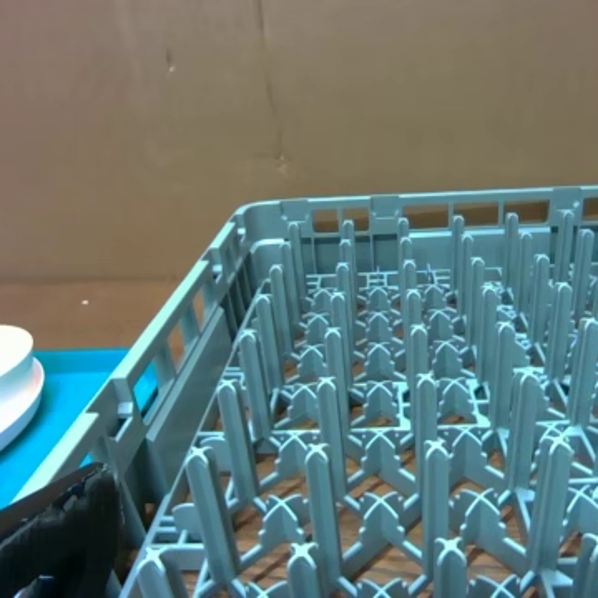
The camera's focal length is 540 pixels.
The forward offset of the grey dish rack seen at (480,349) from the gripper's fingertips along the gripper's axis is 28.8 cm.
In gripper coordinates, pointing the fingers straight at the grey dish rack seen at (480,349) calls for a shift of 8.0 cm to the right and 13.8 cm down.
